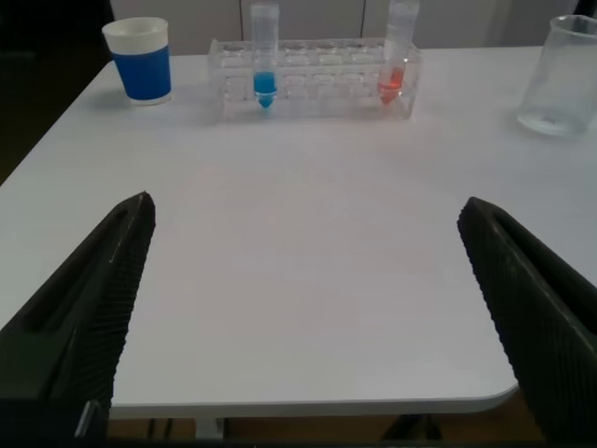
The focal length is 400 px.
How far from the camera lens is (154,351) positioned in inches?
9.74

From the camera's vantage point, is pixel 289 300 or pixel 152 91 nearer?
pixel 289 300

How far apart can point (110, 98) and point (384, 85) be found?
360 millimetres

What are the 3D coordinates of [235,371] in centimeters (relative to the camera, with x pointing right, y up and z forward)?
(-3.8, -8.9, 24.0)

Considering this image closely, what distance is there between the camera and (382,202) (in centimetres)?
36.9

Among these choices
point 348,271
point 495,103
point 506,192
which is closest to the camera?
point 348,271

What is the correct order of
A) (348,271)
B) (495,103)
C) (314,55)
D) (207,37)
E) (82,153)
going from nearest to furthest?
(348,271) < (82,153) < (314,55) < (495,103) < (207,37)

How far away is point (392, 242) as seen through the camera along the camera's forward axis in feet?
1.08

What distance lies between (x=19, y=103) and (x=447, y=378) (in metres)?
2.77

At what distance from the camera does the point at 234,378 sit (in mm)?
237

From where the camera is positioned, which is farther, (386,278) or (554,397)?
(386,278)

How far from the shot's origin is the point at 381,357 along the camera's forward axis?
250 mm

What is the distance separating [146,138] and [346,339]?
0.33 m

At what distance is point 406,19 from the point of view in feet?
1.41

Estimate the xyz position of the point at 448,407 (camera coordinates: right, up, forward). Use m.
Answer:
(0.085, -0.105, 0.235)

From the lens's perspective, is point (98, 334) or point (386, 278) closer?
point (98, 334)

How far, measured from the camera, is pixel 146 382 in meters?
0.23

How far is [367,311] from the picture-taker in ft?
0.91

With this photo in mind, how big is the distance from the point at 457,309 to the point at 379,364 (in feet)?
0.24

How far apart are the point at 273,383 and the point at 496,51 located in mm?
658

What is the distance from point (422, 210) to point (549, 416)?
0.29 meters

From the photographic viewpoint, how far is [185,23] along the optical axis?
1207 mm

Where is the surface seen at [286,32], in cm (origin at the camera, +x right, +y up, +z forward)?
(-4.1, 62.8, 131.7)
